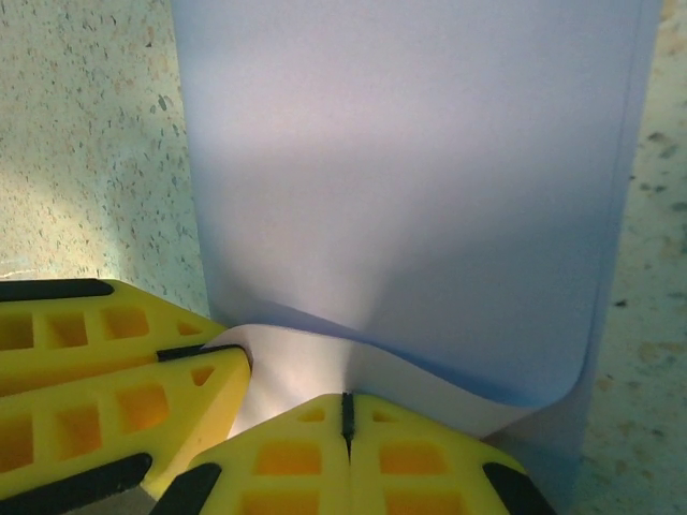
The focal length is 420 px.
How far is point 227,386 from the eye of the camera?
99 millimetres

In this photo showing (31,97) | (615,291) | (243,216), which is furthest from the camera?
(31,97)

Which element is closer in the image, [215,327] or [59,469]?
[59,469]

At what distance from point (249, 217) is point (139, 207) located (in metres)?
0.060

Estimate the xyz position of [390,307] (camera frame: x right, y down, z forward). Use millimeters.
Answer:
(9, 9, 82)

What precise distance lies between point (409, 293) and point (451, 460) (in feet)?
0.095

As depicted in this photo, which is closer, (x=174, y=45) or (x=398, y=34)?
(x=398, y=34)

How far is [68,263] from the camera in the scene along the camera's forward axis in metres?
0.204

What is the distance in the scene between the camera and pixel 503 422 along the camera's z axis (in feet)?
0.232

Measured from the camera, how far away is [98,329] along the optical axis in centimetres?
9.7

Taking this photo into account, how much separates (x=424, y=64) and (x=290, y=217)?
1.70 inches

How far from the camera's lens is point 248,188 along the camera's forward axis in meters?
0.102

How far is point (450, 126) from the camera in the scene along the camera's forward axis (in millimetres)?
66

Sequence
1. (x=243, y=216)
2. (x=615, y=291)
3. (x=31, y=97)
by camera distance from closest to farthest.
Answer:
(x=615, y=291) < (x=243, y=216) < (x=31, y=97)

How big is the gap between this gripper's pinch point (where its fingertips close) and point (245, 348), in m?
0.035

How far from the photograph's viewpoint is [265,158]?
0.095m

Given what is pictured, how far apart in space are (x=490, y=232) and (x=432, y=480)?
0.038m

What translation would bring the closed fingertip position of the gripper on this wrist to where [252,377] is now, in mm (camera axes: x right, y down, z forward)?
(-26, -4, 19)

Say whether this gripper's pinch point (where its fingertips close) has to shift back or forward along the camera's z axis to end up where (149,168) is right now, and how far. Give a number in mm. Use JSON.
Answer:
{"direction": "forward", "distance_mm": 38}

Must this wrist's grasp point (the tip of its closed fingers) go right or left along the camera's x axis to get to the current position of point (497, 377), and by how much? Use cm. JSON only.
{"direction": "right", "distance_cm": 2.4}

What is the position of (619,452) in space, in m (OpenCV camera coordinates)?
(0.040, 0.028, 0.061)

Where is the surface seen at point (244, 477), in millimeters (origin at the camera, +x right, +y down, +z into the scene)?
(-15, 31, 60)

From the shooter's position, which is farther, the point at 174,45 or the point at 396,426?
the point at 174,45

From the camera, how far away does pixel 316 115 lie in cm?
8.3

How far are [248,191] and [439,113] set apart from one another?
0.173 ft

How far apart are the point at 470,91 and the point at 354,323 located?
0.163 ft

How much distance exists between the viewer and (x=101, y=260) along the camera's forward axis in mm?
175
